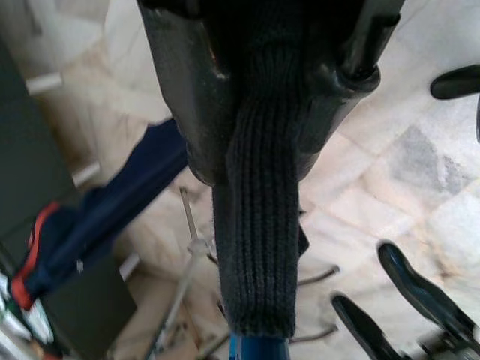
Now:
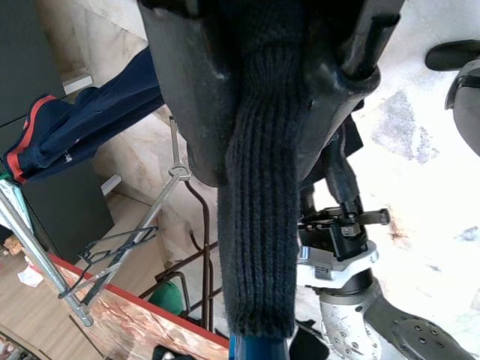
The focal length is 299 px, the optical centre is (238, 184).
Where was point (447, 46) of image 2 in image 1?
[450, 75]
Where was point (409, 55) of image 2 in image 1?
[412, 90]
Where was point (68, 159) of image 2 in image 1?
[79, 266]
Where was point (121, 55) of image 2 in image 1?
[125, 139]
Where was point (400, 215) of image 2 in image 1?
[446, 252]
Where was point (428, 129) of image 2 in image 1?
[452, 157]
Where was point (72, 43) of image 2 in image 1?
[78, 135]
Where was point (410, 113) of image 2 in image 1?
[428, 145]
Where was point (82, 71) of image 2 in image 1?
[90, 159]
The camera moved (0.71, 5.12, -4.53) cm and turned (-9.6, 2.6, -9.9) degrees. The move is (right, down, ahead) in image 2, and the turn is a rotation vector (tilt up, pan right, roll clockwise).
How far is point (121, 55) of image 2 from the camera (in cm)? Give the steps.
Same point in image 1: (125, 139)
Lens distortion: small
With the camera's turn undone = (125, 139) rotated by (9.6, -2.6, 9.9) degrees = (118, 63)
Disparity in y = 63 - 55 = 8 px, too small to triangulate
Depth ≈ 113.5 cm
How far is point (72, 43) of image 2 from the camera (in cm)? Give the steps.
Same point in image 1: (78, 135)
Lens distortion: small
With the camera's turn undone = (78, 135) rotated by (9.6, -2.6, 9.9) degrees = (67, 49)
Disparity in y = 49 - 43 = 6 px, too small to triangulate
Depth ≈ 119.8 cm
